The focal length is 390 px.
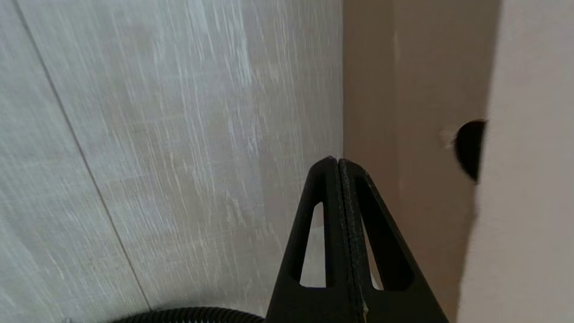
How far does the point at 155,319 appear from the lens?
0.333 m

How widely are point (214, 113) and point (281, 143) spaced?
54mm

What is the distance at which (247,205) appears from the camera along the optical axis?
31.1 centimetres

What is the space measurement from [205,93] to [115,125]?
6.1cm

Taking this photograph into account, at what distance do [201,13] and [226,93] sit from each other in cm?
5.0

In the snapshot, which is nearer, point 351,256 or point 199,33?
point 351,256

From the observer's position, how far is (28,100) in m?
0.230

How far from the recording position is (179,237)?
310 mm

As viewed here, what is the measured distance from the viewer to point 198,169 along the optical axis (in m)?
0.283

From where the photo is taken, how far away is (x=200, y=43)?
0.242 m

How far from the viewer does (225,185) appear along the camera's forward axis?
297 mm

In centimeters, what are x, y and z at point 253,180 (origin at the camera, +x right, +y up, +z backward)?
(-2.5, -1.5, -30.0)

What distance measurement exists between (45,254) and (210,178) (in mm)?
133

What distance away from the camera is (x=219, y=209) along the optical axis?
1.003 feet

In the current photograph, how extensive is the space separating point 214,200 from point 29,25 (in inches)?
6.14

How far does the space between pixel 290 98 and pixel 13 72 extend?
0.161 meters

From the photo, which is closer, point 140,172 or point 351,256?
point 351,256

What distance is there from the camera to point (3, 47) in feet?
0.701

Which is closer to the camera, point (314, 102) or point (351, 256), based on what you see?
point (351, 256)

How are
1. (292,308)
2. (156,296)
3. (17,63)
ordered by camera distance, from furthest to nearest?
(156,296), (17,63), (292,308)

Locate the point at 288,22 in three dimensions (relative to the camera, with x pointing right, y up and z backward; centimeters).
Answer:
(0.1, 8.6, -24.6)

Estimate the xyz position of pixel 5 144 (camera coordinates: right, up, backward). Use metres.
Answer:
(-0.169, 0.010, -0.238)

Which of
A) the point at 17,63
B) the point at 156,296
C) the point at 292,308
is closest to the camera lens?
the point at 292,308
